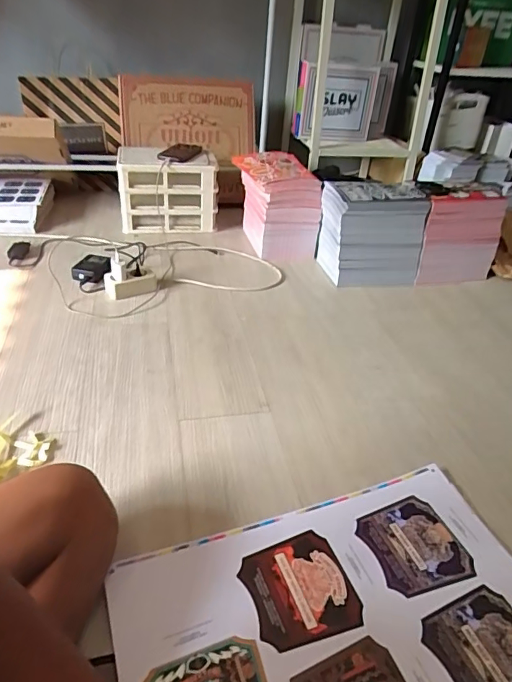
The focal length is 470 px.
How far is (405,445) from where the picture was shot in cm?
78.9

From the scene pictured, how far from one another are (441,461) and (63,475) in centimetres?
56.7

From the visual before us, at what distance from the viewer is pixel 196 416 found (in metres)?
0.81

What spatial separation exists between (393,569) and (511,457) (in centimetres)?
33.2

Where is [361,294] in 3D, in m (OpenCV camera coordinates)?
(0.264, -0.115, 1.184)

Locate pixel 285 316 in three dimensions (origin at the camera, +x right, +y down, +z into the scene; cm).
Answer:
(6.8, -5.7, 109.8)

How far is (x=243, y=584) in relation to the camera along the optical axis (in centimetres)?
56.8

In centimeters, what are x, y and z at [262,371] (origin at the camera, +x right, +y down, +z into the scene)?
(1.3, 5.9, 92.1)

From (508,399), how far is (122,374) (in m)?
0.73

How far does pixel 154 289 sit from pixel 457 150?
3.773 ft

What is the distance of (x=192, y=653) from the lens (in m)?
0.50

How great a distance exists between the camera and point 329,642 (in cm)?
52.2

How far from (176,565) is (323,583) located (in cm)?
18.1

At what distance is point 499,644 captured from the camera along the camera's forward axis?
21.08 inches

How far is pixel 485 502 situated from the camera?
71.3 centimetres

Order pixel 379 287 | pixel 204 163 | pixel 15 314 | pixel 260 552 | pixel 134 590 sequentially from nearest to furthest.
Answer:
1. pixel 134 590
2. pixel 260 552
3. pixel 15 314
4. pixel 379 287
5. pixel 204 163

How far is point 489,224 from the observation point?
1211mm

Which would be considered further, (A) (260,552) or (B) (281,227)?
(B) (281,227)

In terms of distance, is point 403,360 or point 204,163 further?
point 204,163

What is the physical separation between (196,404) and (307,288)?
1.654ft

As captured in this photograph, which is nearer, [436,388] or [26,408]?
[26,408]

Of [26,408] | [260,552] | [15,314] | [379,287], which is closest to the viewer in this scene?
[260,552]

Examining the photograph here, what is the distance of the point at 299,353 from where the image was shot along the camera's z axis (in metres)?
0.98
